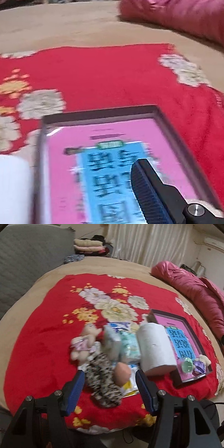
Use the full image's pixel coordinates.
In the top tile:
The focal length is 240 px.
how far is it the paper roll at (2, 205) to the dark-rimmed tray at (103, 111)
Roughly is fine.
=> 10 in.
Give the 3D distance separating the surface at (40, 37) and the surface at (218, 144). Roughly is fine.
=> 32 in.
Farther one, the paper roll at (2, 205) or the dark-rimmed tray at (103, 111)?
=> The dark-rimmed tray.
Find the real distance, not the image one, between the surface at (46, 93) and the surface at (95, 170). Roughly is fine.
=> 11 in.
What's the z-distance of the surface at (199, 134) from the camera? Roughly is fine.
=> 17 in.
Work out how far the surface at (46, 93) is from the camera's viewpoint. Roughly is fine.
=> 22 in.
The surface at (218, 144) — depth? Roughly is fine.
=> 16 in.
